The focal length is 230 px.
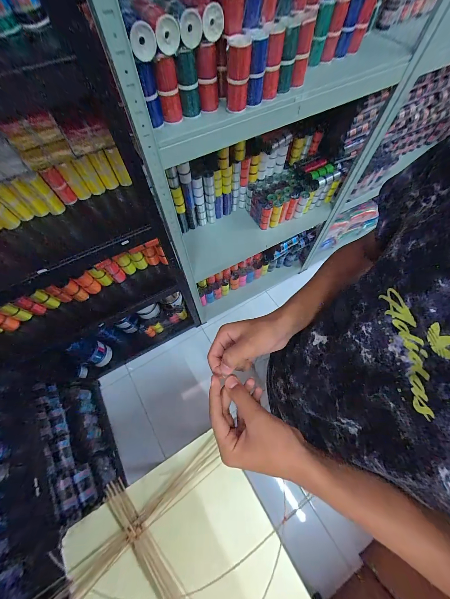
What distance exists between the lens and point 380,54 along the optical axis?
2.035 ft

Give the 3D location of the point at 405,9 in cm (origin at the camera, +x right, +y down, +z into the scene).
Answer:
(51.9, -83.7, 65.0)

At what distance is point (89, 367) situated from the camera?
1.239m

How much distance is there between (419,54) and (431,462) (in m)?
0.974

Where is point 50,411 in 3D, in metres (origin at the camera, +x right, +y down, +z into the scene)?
(-0.719, 0.462, 0.929)

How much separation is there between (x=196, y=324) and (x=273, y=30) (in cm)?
123.3

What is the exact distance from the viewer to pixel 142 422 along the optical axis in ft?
4.355

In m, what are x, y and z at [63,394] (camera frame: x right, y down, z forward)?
(-0.748, 0.442, 1.041)

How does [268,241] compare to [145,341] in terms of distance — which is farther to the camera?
[145,341]

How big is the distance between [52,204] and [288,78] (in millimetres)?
688

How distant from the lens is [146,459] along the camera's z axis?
1252 mm

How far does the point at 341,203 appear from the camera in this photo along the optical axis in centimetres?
108.3

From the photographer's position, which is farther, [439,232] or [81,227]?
[81,227]

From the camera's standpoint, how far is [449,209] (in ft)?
0.614

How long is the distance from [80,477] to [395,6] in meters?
1.797

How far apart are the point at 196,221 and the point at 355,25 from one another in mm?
723

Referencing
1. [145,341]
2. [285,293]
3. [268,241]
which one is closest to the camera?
[268,241]

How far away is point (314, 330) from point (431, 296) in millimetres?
166

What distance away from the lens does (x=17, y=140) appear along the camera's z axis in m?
0.494

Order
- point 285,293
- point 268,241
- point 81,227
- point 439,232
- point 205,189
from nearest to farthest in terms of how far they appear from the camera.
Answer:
point 439,232
point 81,227
point 205,189
point 268,241
point 285,293

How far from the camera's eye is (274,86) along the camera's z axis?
53.0cm

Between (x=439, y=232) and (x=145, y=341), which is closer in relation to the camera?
(x=439, y=232)

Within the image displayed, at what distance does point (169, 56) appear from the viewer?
40.6 cm
